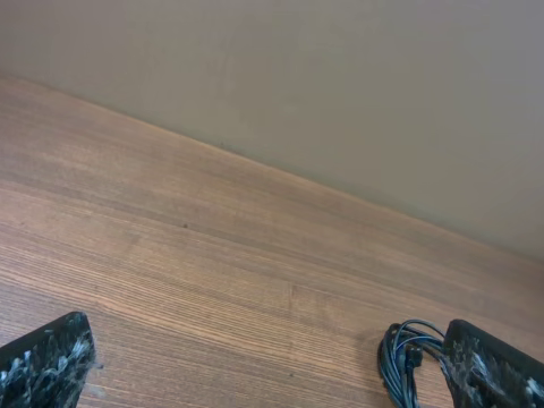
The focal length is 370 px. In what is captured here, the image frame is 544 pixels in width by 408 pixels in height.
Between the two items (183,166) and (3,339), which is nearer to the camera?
(3,339)

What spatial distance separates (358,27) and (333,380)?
0.466 meters

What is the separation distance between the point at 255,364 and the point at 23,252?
21.1 cm

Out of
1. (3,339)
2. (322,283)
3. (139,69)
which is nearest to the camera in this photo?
(3,339)

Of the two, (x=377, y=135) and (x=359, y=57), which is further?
(x=377, y=135)

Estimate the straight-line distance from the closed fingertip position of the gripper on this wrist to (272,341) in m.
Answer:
0.236

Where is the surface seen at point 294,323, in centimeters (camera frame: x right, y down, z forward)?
(2.1, 11.2, 34.3)

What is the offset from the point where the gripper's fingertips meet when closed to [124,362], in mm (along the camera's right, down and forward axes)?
(-103, 76, 160)

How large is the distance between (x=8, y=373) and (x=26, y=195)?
0.351 meters

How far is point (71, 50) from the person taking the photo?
55.7cm

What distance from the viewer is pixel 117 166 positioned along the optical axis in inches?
18.01

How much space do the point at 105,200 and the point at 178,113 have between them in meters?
0.253

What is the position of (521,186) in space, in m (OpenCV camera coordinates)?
(0.441, -0.031, 0.642)

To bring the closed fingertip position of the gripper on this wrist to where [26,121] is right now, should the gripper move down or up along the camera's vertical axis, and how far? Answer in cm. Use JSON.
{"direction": "up", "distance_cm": 13.8}

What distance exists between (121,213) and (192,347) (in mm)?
172

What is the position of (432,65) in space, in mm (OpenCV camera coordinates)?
(241, -209, 550)

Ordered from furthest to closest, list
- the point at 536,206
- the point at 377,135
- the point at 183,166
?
the point at 536,206, the point at 377,135, the point at 183,166

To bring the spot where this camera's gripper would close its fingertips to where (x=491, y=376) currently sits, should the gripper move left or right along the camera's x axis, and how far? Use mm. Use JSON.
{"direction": "right", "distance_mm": 46}

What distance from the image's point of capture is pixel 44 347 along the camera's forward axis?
0.076 m

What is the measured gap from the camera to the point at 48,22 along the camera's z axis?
0.538 m

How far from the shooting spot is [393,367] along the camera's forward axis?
0.315m

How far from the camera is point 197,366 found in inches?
10.71

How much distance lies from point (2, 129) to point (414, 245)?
0.579m

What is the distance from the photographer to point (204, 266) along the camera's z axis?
14.30 inches

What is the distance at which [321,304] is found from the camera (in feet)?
1.244

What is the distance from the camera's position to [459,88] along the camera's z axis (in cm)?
56.6

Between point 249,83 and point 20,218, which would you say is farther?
point 249,83
